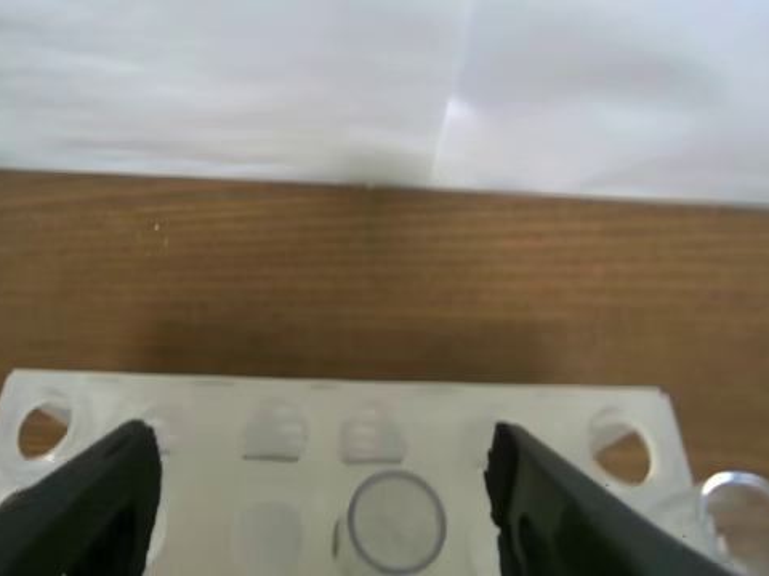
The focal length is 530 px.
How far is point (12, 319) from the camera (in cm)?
26.3
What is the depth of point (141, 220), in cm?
29.1
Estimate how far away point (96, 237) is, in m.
0.286
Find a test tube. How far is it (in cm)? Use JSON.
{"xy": [390, 530], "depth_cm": 12.8}
